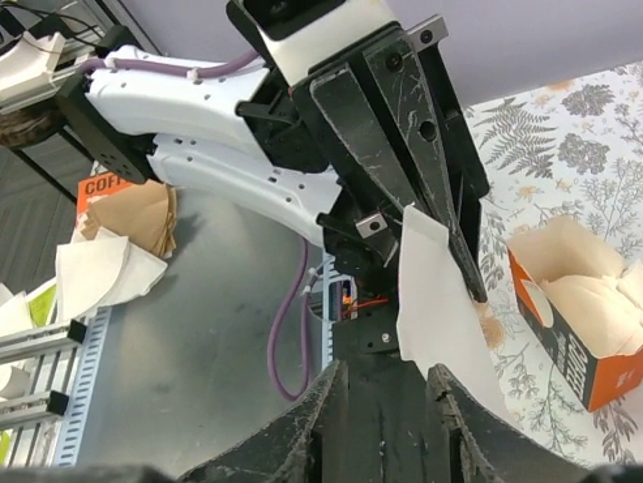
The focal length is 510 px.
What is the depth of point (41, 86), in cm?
109.8
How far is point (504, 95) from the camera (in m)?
0.769
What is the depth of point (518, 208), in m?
0.615
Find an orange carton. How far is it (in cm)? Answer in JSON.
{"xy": [591, 307], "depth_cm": 43.2}
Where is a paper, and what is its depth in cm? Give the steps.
Location: (89, 266)
Opposite edges: (92, 242), (92, 308)
Span in pixels = 308 − 242 = 66 px
True span ≈ 9.7 cm
Distance = focal length × true span / span in pixels = 510 × 9.7 / 66 = 75.0 cm
